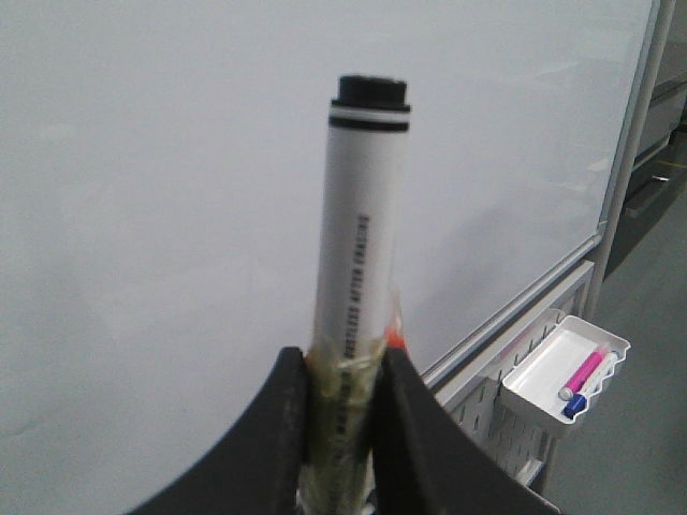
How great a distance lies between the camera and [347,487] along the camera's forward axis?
108mm

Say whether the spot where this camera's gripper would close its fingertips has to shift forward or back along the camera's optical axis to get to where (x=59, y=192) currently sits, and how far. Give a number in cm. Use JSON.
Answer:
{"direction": "forward", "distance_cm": 6.3}

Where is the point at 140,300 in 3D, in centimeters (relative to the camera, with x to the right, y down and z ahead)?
(-8.2, 2.6, 21.4)

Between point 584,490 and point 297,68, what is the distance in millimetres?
1565

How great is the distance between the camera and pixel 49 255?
7.20 inches

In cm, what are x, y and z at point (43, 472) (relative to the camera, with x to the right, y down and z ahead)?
(-11.7, 9.2, 20.7)

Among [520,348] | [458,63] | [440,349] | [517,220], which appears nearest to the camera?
[458,63]

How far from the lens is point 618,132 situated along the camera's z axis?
0.644m

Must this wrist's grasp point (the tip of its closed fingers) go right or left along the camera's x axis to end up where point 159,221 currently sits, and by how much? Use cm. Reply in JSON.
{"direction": "left", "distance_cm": 7.3}

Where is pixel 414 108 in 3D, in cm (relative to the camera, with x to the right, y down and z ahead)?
(4.2, -7.6, 31.4)

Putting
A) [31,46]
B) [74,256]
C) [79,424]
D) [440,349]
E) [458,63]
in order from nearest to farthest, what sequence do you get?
[31,46] → [74,256] → [79,424] → [458,63] → [440,349]

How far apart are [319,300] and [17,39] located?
12.8 centimetres

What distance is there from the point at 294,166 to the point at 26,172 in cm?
11.6

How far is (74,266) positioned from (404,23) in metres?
0.201

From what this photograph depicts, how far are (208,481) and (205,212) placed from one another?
0.550ft

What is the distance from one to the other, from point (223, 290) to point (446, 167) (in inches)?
7.26

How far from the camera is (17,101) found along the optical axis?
0.531 ft

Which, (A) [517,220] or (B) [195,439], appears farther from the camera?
(A) [517,220]

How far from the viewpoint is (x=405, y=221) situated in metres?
0.344

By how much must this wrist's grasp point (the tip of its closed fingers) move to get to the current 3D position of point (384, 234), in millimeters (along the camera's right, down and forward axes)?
(8, -33, -22)

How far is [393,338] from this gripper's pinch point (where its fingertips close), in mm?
16

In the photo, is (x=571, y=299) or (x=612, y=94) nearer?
(x=612, y=94)

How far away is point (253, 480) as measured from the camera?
0.221ft

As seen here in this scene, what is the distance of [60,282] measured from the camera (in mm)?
188

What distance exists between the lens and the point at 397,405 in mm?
89

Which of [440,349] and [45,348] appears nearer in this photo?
[45,348]

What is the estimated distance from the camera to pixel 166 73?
7.63 inches
